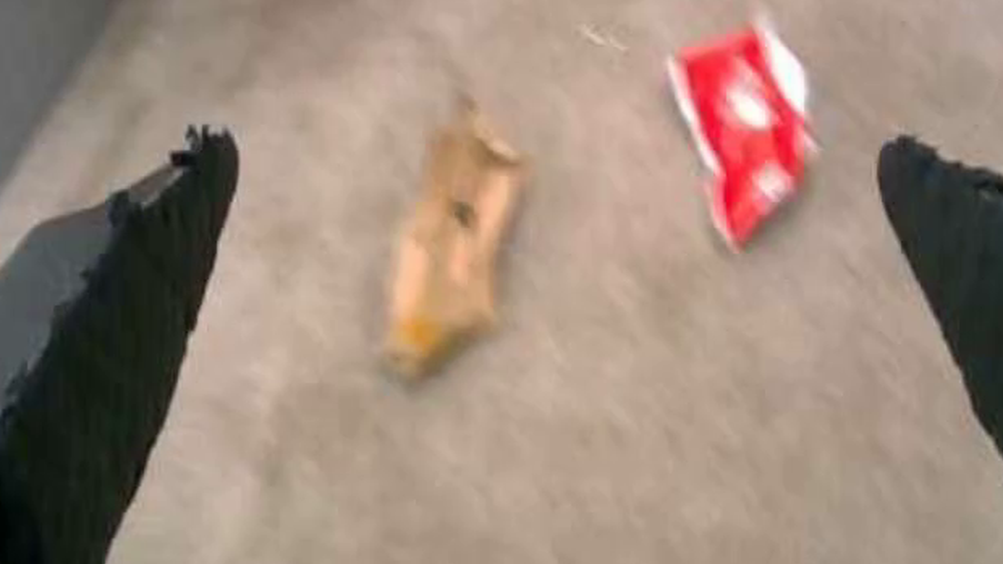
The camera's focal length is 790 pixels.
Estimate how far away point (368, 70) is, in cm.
85.7
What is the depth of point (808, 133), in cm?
58.8
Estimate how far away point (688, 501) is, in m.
0.498
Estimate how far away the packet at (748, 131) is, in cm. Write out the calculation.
Physical size ~ 9.3 cm
Edge pixels: (697, 148), (807, 113)
Size in the image = sqrt((807 - 697)**2 + (148 - 113)**2) = 115 px
Distance from the camera = focal length * physical size / size in the image = 790 * 9.3 / 115 = 63.9 cm
